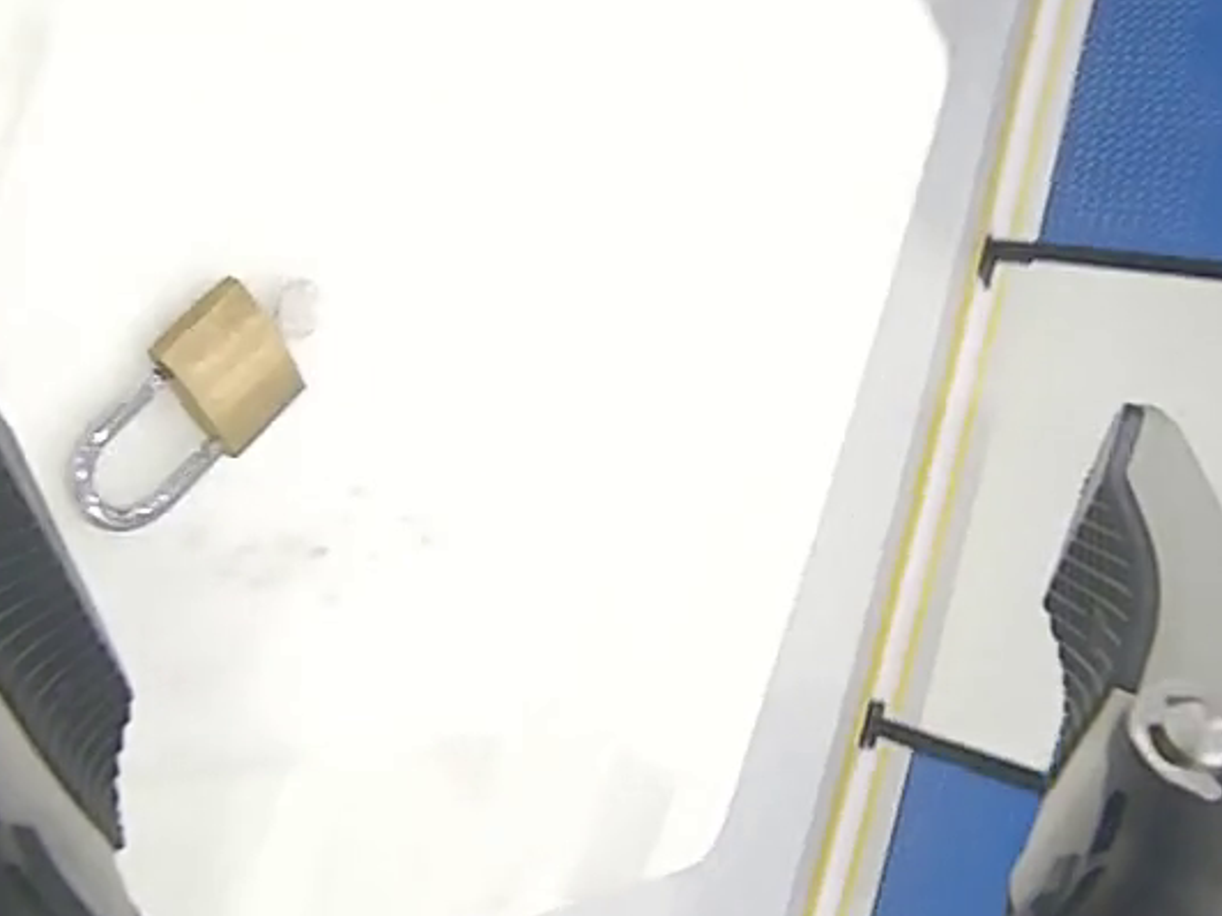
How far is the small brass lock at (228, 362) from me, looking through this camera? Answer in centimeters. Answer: 32 centimeters
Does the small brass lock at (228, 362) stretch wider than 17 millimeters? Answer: Yes
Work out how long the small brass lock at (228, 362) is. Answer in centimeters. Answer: 10 centimeters
